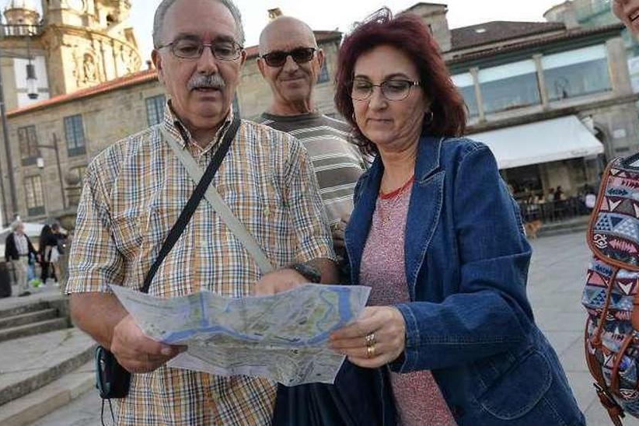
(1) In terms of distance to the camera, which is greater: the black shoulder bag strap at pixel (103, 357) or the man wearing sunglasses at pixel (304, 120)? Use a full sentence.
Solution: Of the black shoulder bag strap at pixel (103, 357) and the man wearing sunglasses at pixel (304, 120), the one with the larger depth is the man wearing sunglasses.
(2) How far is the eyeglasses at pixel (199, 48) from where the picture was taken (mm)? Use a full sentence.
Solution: The camera sees the eyeglasses at pixel (199, 48) at a depth of 1353 millimetres.
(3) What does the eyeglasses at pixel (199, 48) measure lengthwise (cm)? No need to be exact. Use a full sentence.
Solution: The length of the eyeglasses at pixel (199, 48) is about 16 centimetres.
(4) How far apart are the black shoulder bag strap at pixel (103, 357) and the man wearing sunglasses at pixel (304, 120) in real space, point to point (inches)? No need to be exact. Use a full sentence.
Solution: The direct distance between the black shoulder bag strap at pixel (103, 357) and the man wearing sunglasses at pixel (304, 120) works out to 38 inches.
